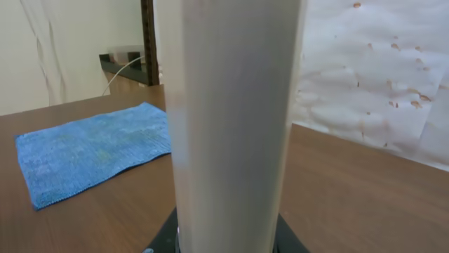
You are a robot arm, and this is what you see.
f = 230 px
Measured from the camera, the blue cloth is 401 mm away.
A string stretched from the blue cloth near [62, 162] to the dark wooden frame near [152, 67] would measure 627 mm.
